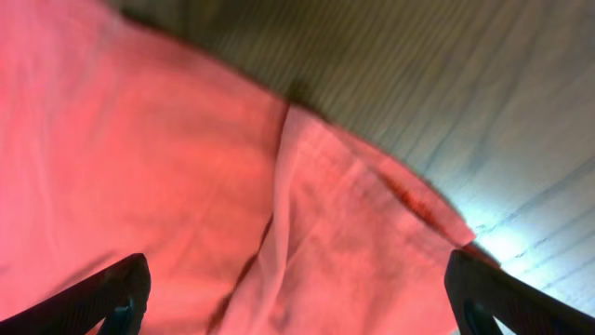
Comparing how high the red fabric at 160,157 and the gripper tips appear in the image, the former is higher.
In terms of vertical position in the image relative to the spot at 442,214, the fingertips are further down.
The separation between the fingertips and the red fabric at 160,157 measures 152 millimetres.
